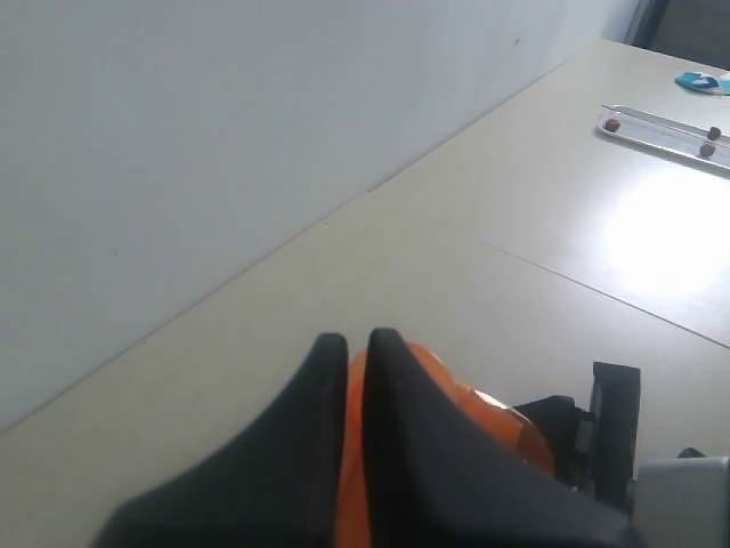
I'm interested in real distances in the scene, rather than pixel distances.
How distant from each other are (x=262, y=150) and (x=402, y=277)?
18.6cm

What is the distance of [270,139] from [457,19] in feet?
1.13

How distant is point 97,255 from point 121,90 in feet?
0.40

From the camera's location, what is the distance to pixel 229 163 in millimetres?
488

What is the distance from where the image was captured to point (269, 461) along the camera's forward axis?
0.225 ft

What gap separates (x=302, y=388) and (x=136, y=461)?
34.9cm

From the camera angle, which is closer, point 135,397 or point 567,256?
point 135,397

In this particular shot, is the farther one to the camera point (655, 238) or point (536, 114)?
point (536, 114)

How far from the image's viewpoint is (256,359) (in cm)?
46.4

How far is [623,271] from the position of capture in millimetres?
616

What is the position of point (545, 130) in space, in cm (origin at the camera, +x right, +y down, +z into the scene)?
(29.1, -18.7, 89.8)

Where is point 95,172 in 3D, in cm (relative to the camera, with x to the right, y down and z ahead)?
(-17.8, -5.0, 37.7)

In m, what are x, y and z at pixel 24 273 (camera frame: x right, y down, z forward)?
(-0.218, 0.016, 0.366)

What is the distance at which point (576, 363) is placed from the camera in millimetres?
498

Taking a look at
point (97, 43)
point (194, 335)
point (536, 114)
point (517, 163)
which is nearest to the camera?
point (97, 43)

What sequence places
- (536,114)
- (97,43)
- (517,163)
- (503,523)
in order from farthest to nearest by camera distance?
(536,114)
(517,163)
(97,43)
(503,523)

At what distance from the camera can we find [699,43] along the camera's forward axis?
1.65 metres

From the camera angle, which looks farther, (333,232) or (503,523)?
(333,232)

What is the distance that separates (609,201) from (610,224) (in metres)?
0.06

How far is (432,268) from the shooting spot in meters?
0.59

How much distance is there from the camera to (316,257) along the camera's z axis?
579mm

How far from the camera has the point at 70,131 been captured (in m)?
0.35

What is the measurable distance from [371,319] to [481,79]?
0.50m
